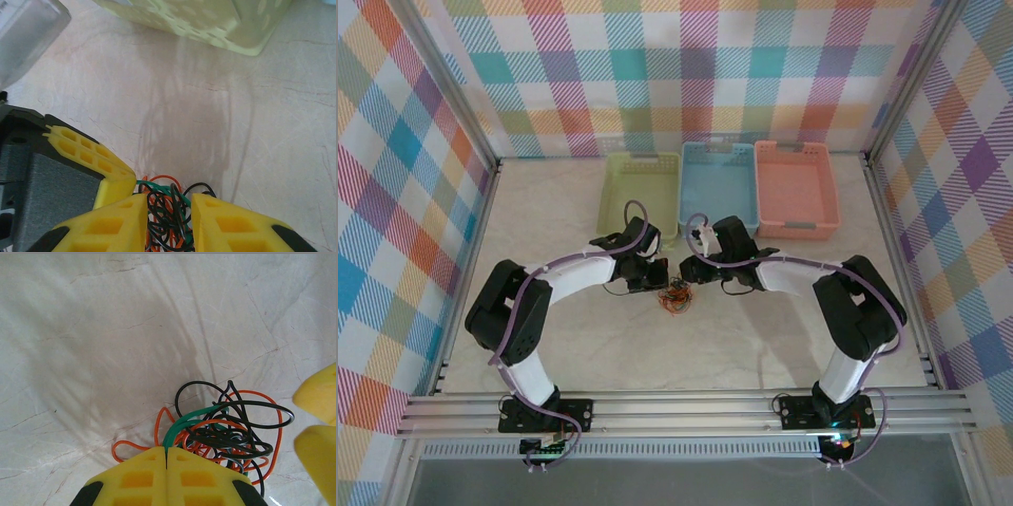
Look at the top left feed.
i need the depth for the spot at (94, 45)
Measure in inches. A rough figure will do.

11 inches

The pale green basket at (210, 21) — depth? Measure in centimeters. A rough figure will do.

12 centimeters

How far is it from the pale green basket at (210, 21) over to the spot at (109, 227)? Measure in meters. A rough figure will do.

0.11 meters

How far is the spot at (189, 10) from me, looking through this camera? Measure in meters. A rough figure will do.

0.11 meters

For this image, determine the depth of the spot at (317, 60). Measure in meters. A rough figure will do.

0.12 meters

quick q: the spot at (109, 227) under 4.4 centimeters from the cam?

no

